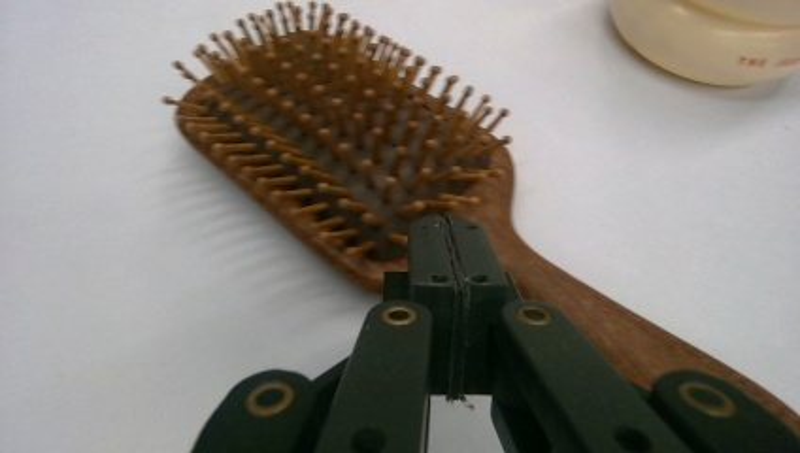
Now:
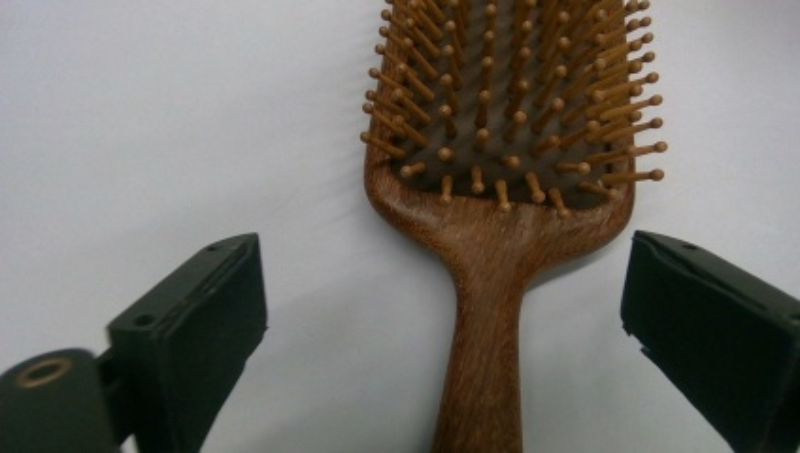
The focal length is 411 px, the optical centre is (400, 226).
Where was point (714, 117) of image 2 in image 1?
[595, 178]
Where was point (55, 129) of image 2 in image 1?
[12, 147]
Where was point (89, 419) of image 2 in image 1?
on the gripper
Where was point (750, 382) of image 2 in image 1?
on the gripper
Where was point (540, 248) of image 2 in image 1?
moved
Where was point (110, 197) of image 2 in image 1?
[49, 208]
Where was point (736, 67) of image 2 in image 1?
[617, 139]
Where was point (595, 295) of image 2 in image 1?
hidden
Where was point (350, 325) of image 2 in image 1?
[250, 336]
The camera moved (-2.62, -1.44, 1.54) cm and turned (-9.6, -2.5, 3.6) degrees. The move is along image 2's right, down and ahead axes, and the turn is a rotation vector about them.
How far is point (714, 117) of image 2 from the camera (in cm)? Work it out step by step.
Match in image 1: (595, 178)
Lens distortion: small
Corrected for the turn = (595, 178) rotated by (9.6, 2.5, -3.6) degrees = (620, 90)
Shift in x = 620 - 714 = -94 px
Pixels from centre = 620 - 400 = 220 px
Depth = (focal length * move right - pixels from centre * move ahead) / shift = (411 * (-2.62) - 220 * 1.54) / (-94) = (-1076.82 - 338.8) / (-94) = -1415.62 / (-94) = 15.1 cm
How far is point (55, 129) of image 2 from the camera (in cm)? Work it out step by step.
Match in image 1: (12, 147)
Lens distortion: small
Corrected for the turn = (12, 147) rotated by (9.6, 2.5, -3.6) degrees = (23, 102)
Shift in x = 23 - 55 = -32 px
Pixels from centre = 23 - 400 = -377 px
Depth = (focal length * move right - pixels from centre * move ahead) / shift = (411 * (-2.62) - (-377) * 1.54) / (-32) = (-1076.82 - (-580.58)) / (-32) = -496.24 / (-32) = 15.5 cm
